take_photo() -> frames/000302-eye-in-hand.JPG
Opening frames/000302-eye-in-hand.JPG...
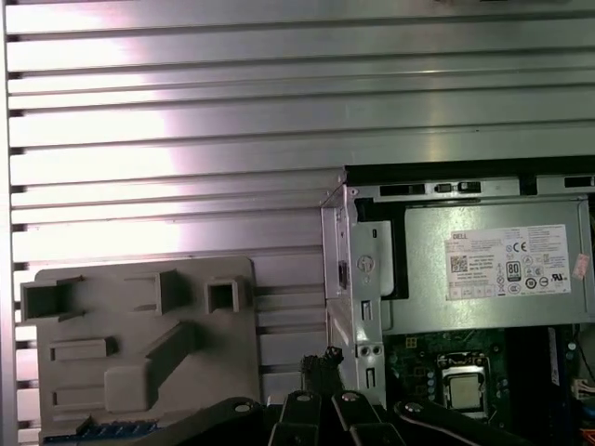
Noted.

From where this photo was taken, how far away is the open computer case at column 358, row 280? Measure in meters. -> Approximately 0.209 metres.
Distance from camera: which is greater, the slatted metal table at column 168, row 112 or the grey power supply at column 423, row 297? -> The slatted metal table.
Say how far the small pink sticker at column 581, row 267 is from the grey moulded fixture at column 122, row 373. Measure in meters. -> Approximately 0.293 metres.
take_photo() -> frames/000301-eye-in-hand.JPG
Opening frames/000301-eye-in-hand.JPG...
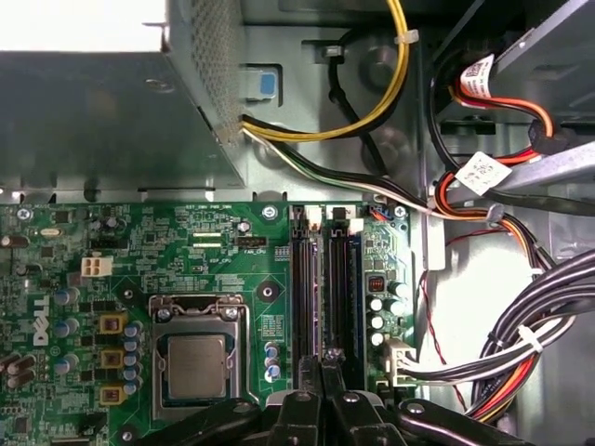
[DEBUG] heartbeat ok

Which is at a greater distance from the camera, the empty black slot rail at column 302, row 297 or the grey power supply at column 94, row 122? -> The empty black slot rail.
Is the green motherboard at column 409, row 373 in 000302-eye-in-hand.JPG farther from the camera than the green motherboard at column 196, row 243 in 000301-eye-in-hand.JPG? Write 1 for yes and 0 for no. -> 1
